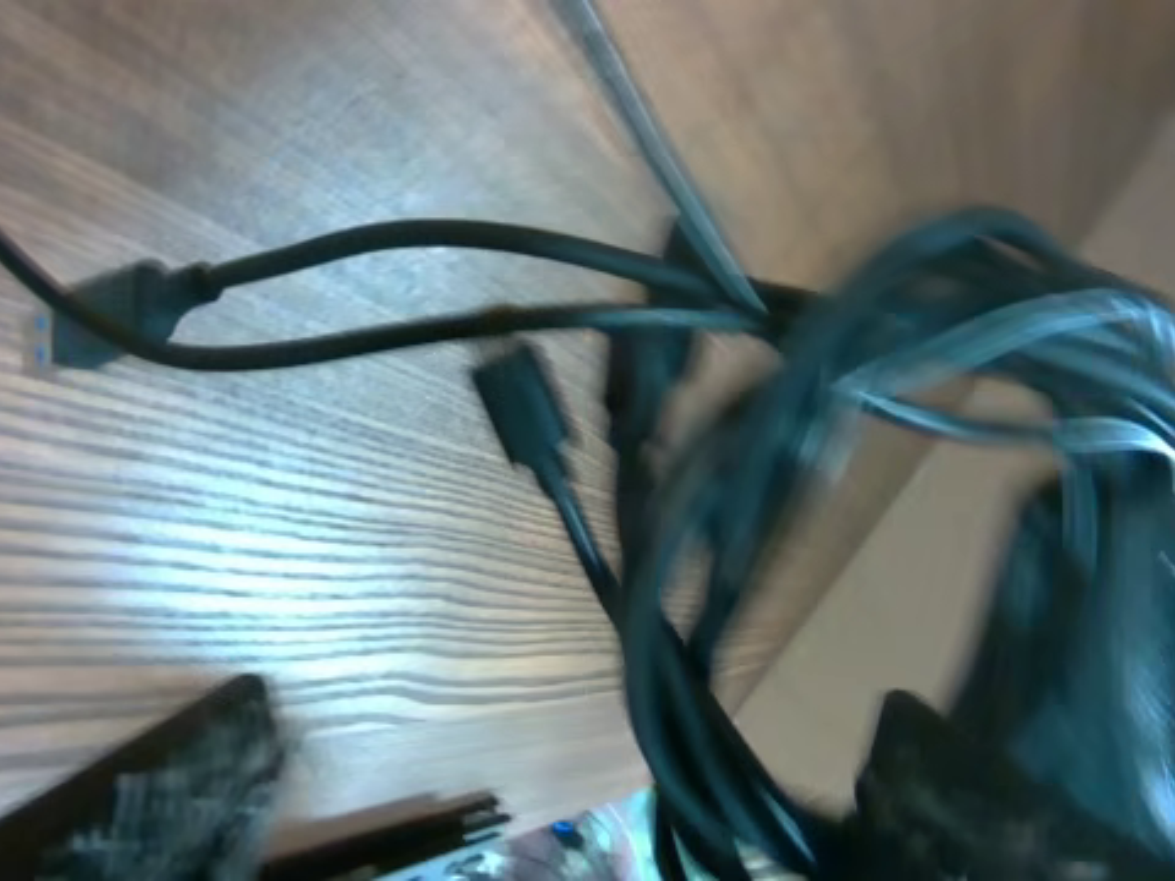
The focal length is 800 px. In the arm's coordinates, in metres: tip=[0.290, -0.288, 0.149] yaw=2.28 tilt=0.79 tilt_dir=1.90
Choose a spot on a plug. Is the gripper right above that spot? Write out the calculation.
Plug: at (138, 294)
Where the gripper would land: (108, 252)
Error right in the picture ≈ 0.002 m
Error up in the picture ≈ -0.011 m
Picture right, in the arm's axes = (cos(yaw), sin(yaw)) = (cos(2.28), sin(2.28)) = (-0.651, 0.759)
Picture up, in the arm's axes = (-sin(yaw), cos(yaw)) = (-0.759, -0.651)
Move = error right × picture right + error up × picture up = 0.002 × (-0.651, 0.759) + (-0.011) × (-0.759, -0.651) = (0.007, 0.009) m
Goal = tip + move = (0.290, -0.288) + (0.007, 0.009) = (0.297, -0.279) m
Distance to move = √(0.007² + 0.009²) = 0.011 m
Lined up (within 0.02 m)? 0.011 < 0.02, so yes
